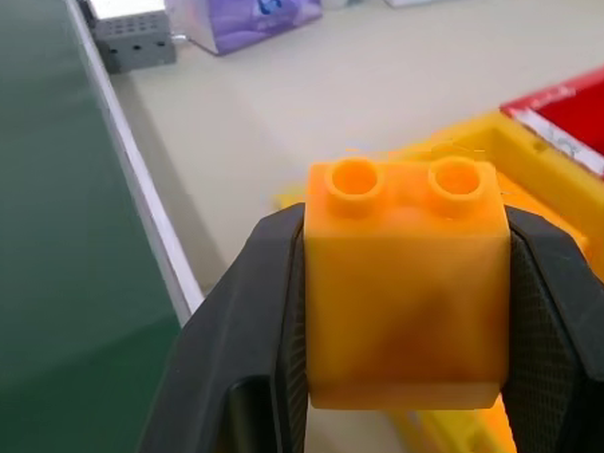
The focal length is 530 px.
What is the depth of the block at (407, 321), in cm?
8.7
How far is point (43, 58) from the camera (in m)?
0.334
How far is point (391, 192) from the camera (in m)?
0.086
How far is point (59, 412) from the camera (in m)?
0.151
